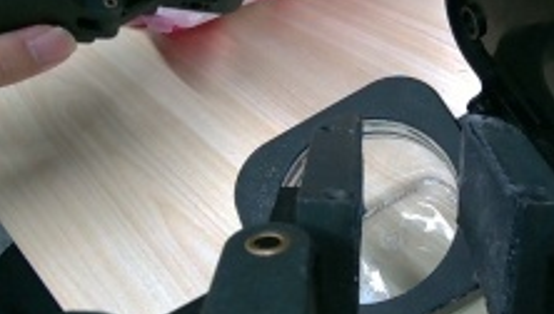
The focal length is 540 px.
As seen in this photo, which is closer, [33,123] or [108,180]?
[108,180]

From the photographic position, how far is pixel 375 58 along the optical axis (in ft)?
0.908

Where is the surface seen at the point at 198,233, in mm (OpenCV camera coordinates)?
(-37, 37, 278)

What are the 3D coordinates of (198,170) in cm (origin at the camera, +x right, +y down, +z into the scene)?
(-3.9, 0.7, 29.3)

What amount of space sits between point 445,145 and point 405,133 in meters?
0.014

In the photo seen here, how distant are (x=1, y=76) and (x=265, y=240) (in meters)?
0.199

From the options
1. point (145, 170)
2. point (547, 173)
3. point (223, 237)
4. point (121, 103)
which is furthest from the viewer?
point (121, 103)

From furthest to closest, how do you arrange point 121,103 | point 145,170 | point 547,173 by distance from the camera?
point 121,103, point 145,170, point 547,173

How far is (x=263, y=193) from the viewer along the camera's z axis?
175 millimetres

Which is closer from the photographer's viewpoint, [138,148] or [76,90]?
[138,148]

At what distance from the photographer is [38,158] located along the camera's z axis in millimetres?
344

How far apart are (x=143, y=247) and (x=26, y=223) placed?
0.267ft

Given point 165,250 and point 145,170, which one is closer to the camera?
point 165,250

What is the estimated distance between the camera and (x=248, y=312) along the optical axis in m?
0.061

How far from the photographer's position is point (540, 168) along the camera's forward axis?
3.05 inches

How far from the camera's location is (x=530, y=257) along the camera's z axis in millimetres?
71

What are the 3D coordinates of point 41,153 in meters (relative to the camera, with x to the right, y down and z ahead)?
(-0.136, -0.003, 0.345)

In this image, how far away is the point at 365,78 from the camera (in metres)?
0.274

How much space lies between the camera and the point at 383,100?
169 millimetres

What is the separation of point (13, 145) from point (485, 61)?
30.1 cm

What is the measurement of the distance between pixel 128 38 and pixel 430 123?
0.821ft

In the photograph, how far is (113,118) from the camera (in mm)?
334

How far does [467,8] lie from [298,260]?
106mm
